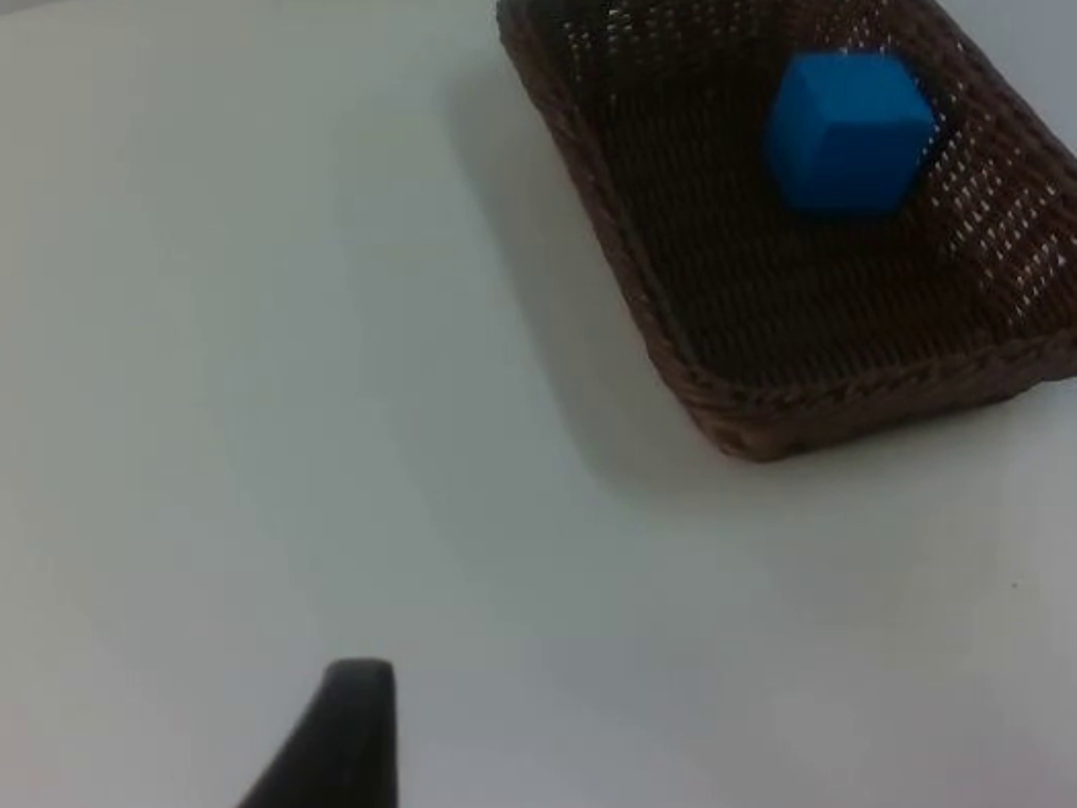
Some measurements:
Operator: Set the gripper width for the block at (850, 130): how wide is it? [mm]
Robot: 74 millimetres.
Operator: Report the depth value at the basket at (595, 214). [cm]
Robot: 50 centimetres.
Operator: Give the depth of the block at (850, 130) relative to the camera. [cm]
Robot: 53 centimetres.
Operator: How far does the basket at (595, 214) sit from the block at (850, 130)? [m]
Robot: 0.12 metres.
